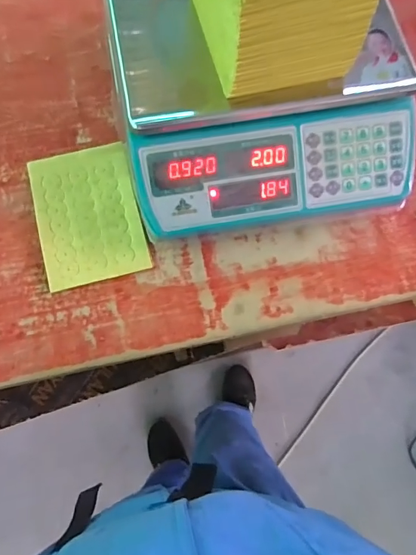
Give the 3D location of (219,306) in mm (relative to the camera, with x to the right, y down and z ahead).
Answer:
(12, 31, 462)

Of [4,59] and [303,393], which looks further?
[303,393]

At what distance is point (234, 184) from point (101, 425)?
1.080m

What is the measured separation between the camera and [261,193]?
1.462 ft

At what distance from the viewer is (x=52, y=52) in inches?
20.95

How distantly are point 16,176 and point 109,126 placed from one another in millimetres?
125

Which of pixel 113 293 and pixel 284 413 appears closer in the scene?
pixel 113 293

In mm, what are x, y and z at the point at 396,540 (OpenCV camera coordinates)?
(507, 711, 1197)

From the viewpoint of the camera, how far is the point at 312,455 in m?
1.248

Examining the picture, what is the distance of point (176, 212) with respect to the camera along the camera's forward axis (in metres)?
0.437

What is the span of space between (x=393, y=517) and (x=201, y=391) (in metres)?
0.625

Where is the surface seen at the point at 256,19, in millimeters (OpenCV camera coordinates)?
(38, -205, 333)

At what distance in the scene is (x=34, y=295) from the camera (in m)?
0.455

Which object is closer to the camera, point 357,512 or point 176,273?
point 176,273

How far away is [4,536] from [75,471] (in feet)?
0.784

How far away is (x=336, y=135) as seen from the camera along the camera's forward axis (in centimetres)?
43.9

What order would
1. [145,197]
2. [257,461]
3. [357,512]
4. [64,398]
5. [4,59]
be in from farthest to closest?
[357,512] > [64,398] > [257,461] > [4,59] > [145,197]

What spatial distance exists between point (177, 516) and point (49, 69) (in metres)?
0.520

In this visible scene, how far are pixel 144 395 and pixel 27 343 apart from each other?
0.893 m

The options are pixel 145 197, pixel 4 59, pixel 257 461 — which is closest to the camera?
pixel 145 197

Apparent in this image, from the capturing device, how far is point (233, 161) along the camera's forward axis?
1.423ft

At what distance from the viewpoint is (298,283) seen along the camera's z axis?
0.474 metres

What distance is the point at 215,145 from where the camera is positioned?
1.403 ft
